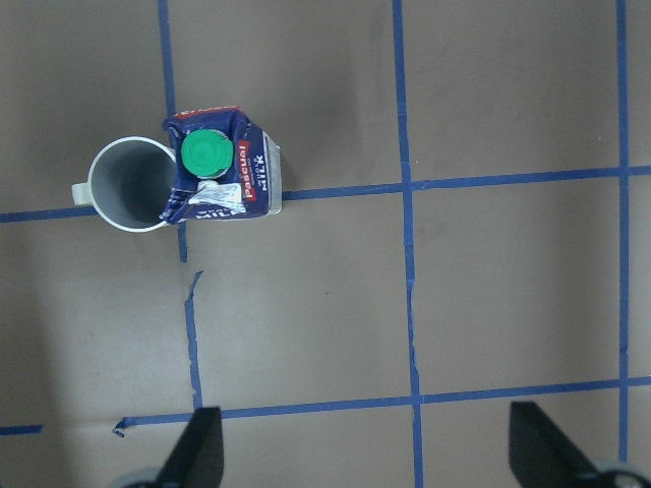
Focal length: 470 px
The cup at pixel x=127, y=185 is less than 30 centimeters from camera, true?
No.
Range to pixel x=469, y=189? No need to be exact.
51 centimeters.
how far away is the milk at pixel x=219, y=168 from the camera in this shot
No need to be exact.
31 centimeters.
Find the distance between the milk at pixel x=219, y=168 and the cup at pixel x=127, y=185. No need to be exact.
21 centimeters.
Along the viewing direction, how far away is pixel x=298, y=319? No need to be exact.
52 centimeters.
